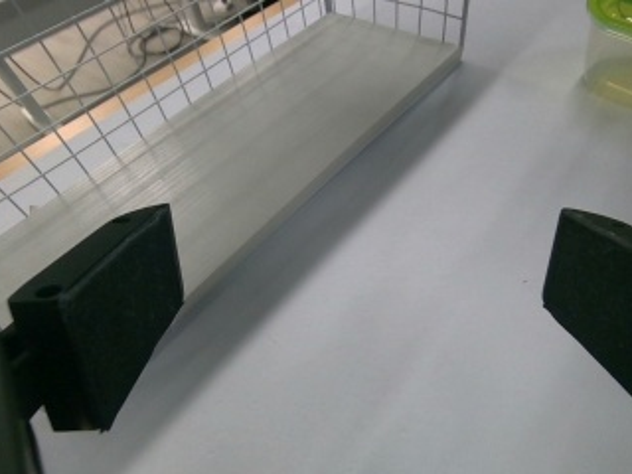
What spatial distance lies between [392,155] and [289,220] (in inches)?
3.68

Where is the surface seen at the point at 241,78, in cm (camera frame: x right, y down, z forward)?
(-6.7, -14.4, 39.1)

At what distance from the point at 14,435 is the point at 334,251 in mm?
227

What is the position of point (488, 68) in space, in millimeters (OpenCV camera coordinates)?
(152, -149, 369)

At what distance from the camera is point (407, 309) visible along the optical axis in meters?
0.238

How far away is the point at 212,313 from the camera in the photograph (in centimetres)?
25.4

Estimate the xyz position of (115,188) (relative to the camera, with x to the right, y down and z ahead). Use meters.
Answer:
(-0.146, -0.035, 0.318)

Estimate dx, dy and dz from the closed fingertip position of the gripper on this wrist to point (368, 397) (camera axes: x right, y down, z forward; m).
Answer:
(0.011, 0.078, 0.100)

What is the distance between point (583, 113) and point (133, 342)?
0.356 m

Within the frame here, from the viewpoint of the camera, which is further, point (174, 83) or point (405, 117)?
point (174, 83)

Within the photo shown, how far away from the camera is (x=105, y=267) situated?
7.5cm

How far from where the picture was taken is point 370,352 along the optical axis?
226 millimetres

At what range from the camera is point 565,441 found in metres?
0.186

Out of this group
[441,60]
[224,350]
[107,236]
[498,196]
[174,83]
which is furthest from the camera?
[174,83]

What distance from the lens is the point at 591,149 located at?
0.965 ft

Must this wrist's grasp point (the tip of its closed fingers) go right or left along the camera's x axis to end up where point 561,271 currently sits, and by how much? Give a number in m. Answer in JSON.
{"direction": "right", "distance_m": 0.040}

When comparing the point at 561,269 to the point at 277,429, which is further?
the point at 277,429

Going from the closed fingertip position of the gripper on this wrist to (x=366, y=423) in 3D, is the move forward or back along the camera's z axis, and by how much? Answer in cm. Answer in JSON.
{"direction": "forward", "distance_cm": 9.3}

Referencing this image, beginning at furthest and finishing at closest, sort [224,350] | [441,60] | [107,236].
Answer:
[441,60] → [224,350] → [107,236]

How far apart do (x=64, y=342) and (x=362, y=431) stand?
0.547 feet

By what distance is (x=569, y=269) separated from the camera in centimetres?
9.0

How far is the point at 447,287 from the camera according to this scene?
9.57 inches

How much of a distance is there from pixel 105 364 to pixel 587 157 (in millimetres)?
321

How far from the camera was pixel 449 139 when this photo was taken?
32.1 centimetres

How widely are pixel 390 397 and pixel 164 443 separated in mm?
113

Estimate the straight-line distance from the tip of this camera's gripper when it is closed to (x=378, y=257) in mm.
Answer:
154
